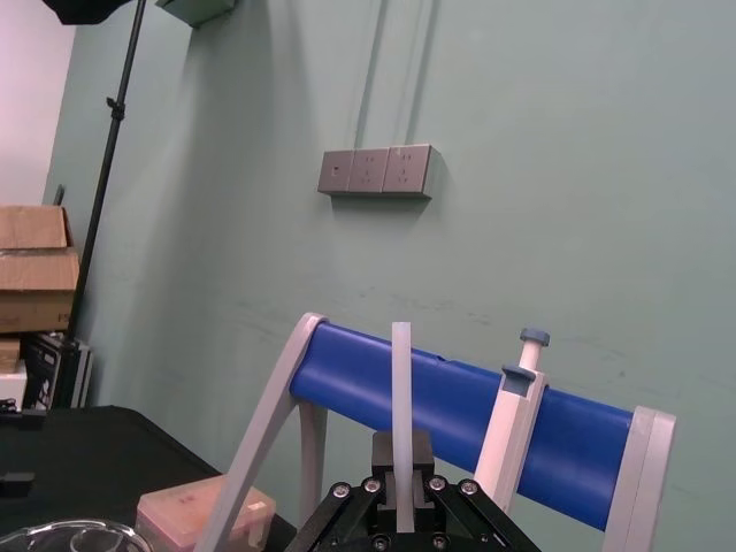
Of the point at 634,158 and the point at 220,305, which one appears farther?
the point at 220,305

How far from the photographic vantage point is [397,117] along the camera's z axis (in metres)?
0.89

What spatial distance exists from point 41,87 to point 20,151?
33.0 cm

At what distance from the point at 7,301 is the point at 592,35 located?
188.9 centimetres

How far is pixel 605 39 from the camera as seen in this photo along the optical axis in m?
0.67

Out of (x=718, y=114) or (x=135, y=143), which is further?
(x=135, y=143)

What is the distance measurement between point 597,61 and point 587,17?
80 millimetres

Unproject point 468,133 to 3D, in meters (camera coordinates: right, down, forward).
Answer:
(0.168, -0.261, 0.789)

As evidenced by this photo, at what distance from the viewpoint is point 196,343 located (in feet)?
4.06

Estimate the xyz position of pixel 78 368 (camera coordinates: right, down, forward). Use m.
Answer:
(-1.025, 0.298, 1.567)

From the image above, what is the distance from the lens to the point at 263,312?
1.07 metres

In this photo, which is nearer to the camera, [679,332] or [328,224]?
[679,332]

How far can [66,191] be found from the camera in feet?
6.84

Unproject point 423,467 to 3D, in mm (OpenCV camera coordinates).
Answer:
(18, 64, 158)

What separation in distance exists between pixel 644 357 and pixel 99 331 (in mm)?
1730

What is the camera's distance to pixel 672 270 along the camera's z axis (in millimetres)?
572

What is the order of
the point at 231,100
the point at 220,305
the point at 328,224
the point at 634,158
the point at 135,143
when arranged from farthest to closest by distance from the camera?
the point at 135,143
the point at 231,100
the point at 220,305
the point at 328,224
the point at 634,158

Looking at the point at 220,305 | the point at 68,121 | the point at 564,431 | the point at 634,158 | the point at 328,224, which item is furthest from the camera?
the point at 68,121

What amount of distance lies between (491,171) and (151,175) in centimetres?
126.0

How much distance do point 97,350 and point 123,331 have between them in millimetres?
223

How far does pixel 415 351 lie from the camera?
1.159 feet

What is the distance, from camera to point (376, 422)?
34.3cm

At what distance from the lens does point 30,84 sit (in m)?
2.17
